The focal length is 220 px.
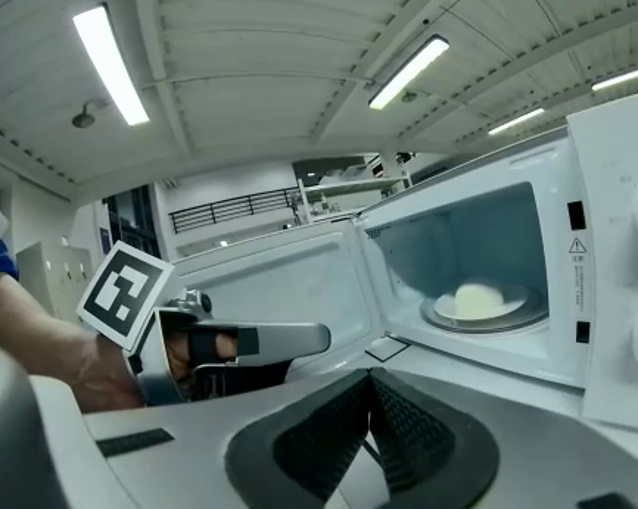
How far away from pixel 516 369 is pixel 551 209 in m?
0.18

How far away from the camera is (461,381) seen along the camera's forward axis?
0.22 meters

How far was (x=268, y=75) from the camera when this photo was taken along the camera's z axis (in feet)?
6.74

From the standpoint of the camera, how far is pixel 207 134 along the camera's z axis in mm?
2833

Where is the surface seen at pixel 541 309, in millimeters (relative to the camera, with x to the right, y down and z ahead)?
(287, 74, 196)

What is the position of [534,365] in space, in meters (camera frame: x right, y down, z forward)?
(0.216, 0.119, 0.147)

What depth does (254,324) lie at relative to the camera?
15.8cm

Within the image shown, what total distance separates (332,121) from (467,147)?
320.7 centimetres

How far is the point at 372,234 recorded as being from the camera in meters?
0.39

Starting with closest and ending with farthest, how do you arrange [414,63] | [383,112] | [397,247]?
[397,247] < [414,63] < [383,112]

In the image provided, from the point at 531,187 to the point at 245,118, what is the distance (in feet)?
11.00

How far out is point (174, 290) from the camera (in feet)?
0.54

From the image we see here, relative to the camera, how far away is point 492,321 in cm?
22.6

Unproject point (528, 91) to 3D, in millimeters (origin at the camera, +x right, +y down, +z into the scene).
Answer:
(3397, -2935, 2251)

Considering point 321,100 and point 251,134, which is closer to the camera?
point 321,100

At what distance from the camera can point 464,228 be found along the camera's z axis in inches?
17.51

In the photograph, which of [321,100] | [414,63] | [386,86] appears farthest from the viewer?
[321,100]

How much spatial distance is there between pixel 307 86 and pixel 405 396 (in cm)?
307.3

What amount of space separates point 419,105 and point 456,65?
984mm

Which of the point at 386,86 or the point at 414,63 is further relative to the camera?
the point at 386,86

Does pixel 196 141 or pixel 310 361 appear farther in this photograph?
pixel 196 141

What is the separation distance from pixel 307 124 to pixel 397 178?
170.9 cm

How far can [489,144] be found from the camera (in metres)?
3.75
